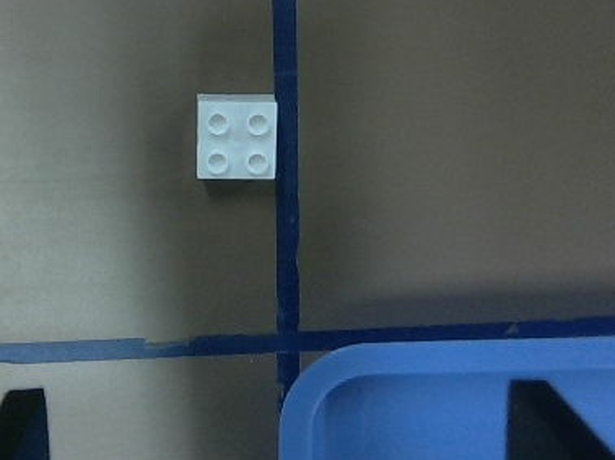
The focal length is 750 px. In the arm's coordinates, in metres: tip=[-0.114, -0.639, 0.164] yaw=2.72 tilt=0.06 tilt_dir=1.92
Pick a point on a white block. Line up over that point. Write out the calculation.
White block: at (235, 124)
Going straight down, the gripper lands at: (227, 204)
Offset right in the image ≈ 0.003 m
Offset up in the image ≈ 0.037 m
Image right, in the arm's axes = (cos(yaw), sin(yaw)) = (cos(2.72), sin(2.72)) = (-0.912, 0.409)
Image up, in the arm's axes = (-sin(yaw), cos(yaw)) = (-0.409, -0.912)
Move = offset right × image right + offset up × image up = 0.003 × (-0.912, 0.409) + 0.037 × (-0.409, -0.912) = (-0.018, -0.033) m
Goal = tip + move = (-0.114, -0.639) + (-0.018, -0.033) = (-0.132, -0.672) m
Length of the move = √((-0.018)² + (-0.033)²) = 0.038 m
Lined up before the move (within 0.02 m)? 0.038 ≥ 0.02, so no
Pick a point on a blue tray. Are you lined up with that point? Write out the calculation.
Blue tray: at (391, 428)
Going straight down, the gripper lands at: (227, 204)
Offset right in the image ≈ 0.073 m
Offset up in the image ≈ -0.110 m
Image right, in the arm's axes = (cos(yaw), sin(yaw)) = (cos(2.72), sin(2.72)) = (-0.912, 0.409)
Image up, in the arm's axes = (-sin(yaw), cos(yaw)) = (-0.409, -0.912)
Move = offset right × image right + offset up × image up = 0.073 × (-0.912, 0.409) + (-0.110) × (-0.409, -0.912) = (-0.022, 0.130) m
Goal = tip + move = (-0.114, -0.639) + (-0.022, 0.130) = (-0.136, -0.509) m
Length of the move = √((-0.022)² + 0.130²) = 0.132 m
Lined up (within 0.02 m)? 0.132 ≥ 0.02, so no
